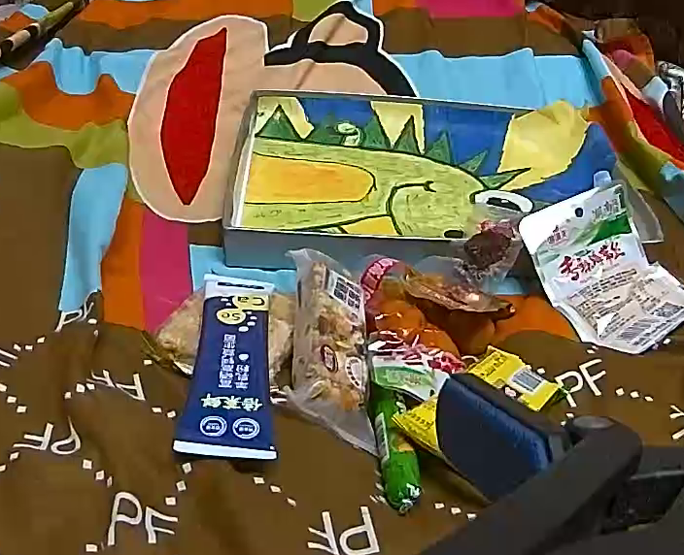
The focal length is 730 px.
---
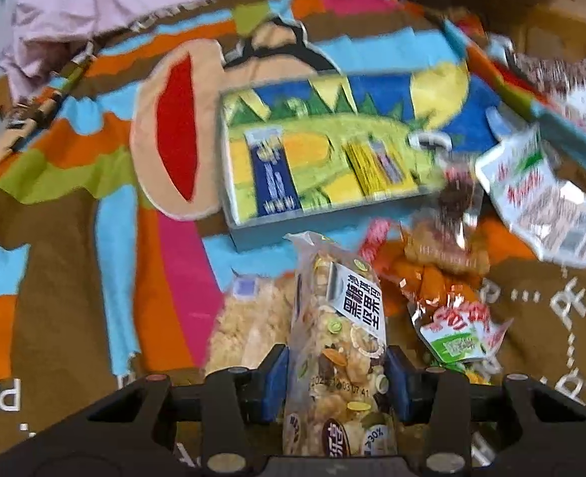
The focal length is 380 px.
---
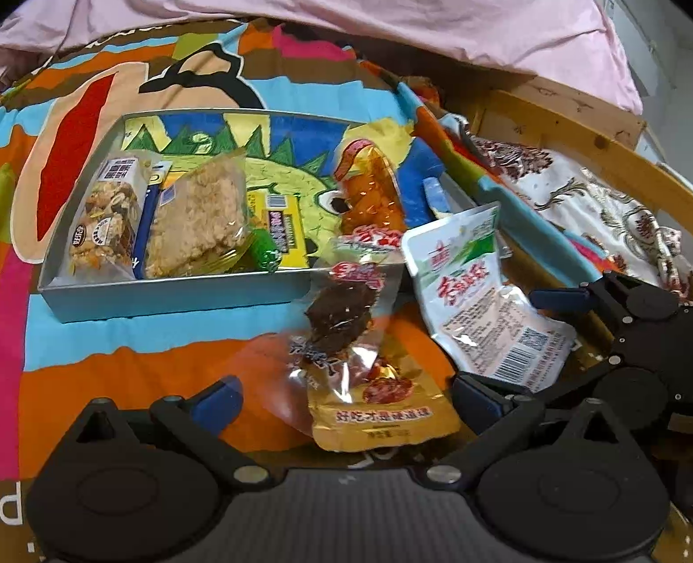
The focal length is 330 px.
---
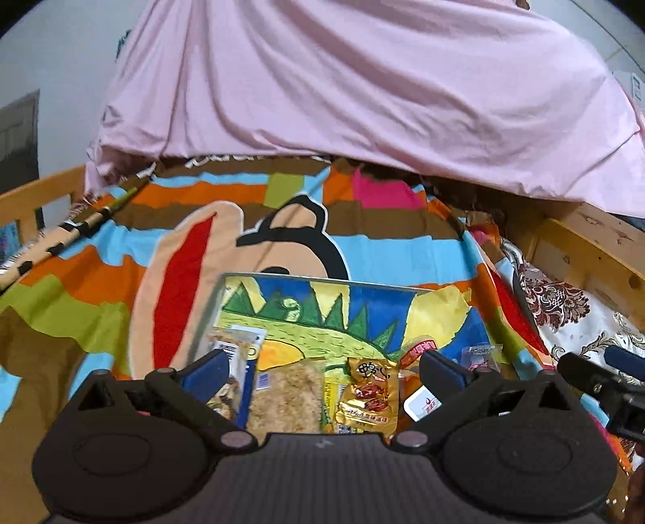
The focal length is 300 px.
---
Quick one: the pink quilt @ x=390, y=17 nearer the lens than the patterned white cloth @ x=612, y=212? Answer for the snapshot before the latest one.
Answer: No
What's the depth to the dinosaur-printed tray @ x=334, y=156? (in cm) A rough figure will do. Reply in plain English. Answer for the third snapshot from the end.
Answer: Depth: 40 cm.
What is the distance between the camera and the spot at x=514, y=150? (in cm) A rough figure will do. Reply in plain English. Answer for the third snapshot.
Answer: Depth: 46 cm.
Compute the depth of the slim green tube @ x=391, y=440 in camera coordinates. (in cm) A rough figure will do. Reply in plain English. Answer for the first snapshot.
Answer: About 36 cm from the camera.
